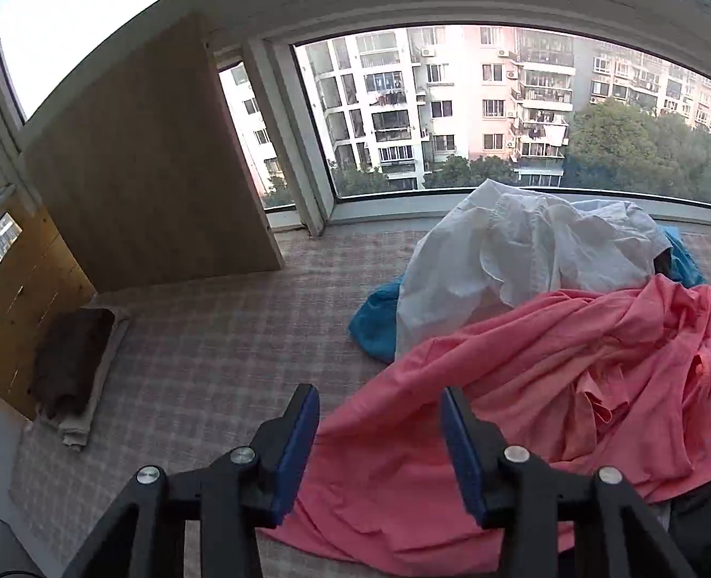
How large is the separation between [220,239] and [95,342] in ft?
0.96

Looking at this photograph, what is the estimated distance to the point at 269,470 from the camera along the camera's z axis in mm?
71

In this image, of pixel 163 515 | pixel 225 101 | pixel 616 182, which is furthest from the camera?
pixel 616 182

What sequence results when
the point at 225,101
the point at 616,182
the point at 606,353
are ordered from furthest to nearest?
the point at 616,182
the point at 225,101
the point at 606,353

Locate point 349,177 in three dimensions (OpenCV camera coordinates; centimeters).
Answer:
(-1.2, -18.9, 54.2)

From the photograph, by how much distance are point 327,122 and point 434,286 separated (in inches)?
13.07

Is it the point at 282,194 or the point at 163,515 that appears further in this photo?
the point at 282,194

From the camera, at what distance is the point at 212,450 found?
0.34m

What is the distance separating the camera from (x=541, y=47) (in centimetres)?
31.6

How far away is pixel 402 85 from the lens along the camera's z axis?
41.1 cm

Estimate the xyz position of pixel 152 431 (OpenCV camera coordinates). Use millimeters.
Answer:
(-288, 193, 368)

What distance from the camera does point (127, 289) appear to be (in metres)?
0.62

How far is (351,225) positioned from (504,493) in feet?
1.70

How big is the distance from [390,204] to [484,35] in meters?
0.32

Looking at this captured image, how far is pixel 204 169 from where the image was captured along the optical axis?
41.1 centimetres

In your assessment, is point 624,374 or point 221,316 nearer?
point 624,374

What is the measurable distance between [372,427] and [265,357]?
202 millimetres

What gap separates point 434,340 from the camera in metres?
0.26

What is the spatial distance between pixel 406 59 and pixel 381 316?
1.159 ft

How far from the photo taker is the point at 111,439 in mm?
372

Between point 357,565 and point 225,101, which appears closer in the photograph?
point 357,565

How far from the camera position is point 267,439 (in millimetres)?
83

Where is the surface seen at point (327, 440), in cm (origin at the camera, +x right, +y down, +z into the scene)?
(-2.8, 13.8, 28.1)
